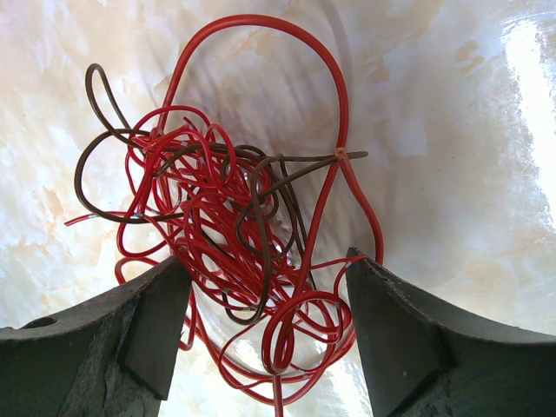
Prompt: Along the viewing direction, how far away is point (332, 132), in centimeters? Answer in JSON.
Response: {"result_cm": 13.2}

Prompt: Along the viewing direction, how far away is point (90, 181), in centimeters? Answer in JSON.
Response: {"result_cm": 20.1}

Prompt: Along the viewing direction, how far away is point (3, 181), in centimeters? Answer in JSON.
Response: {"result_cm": 23.8}

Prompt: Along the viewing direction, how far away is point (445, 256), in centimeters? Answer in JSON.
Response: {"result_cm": 13.4}

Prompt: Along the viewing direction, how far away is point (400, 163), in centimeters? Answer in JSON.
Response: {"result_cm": 12.7}

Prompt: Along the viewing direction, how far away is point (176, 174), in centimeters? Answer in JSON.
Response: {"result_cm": 15.1}

